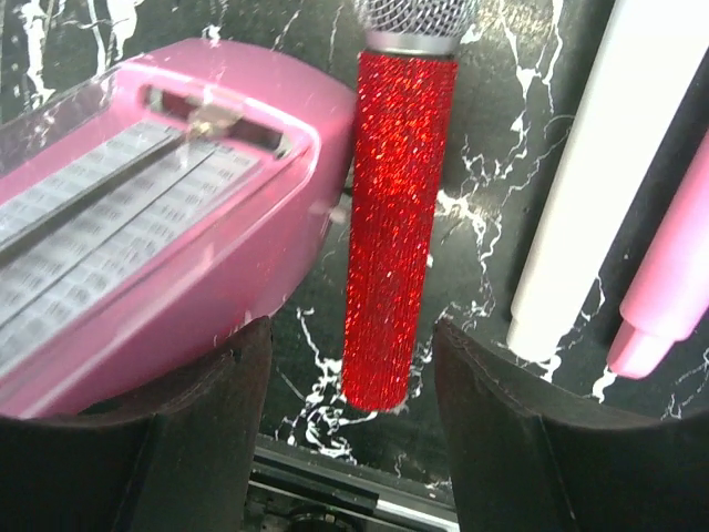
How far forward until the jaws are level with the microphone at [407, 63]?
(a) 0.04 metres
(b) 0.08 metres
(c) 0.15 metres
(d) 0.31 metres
b
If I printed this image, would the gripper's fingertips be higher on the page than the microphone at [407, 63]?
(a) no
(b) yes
a
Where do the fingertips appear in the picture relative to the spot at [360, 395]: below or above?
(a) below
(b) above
b
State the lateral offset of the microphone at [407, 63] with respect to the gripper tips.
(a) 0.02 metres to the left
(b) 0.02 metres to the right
b
